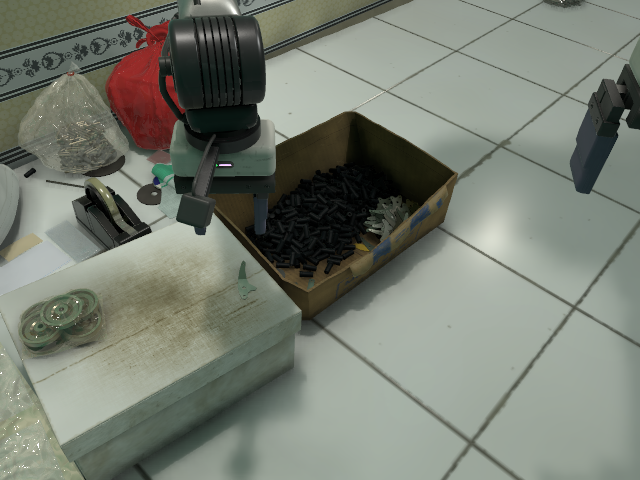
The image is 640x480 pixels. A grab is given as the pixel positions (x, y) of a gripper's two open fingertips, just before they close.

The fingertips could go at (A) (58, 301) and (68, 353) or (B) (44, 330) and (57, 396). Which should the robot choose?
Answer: A

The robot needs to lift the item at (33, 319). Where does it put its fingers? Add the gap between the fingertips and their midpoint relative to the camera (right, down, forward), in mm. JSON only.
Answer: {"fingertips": [[46, 298], [59, 357]], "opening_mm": 90, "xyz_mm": [-300, 97, 630]}

